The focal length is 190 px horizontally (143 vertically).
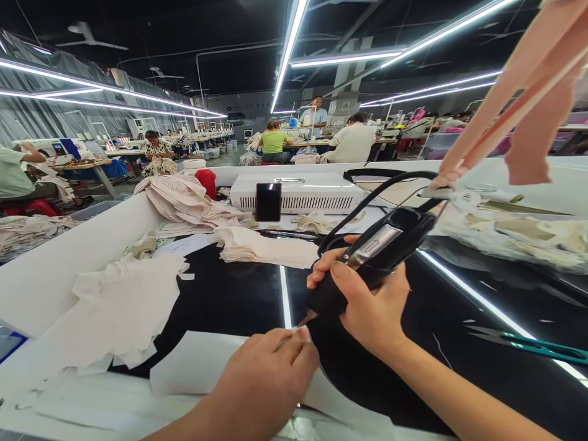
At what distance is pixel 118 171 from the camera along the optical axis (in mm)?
2046

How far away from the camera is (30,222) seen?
0.788 meters

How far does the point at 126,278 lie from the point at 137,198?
1.001ft

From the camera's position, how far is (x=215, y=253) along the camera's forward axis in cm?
45.4

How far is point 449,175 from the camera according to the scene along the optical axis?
157 mm

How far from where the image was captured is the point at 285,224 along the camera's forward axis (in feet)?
1.968

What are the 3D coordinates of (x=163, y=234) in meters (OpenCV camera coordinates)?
(-0.361, 0.054, 0.462)

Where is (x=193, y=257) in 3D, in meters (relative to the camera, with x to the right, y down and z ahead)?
(-0.244, 0.124, 0.429)

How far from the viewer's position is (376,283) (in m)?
0.215

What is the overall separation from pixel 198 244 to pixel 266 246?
0.179 metres

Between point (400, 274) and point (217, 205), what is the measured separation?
488 mm

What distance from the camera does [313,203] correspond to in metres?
0.676

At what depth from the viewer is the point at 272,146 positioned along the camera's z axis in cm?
278.3

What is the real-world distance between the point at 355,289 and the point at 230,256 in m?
0.258

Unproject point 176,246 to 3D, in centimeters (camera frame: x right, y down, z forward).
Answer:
(-28.8, 8.7, 41.8)

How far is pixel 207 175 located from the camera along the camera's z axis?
630mm
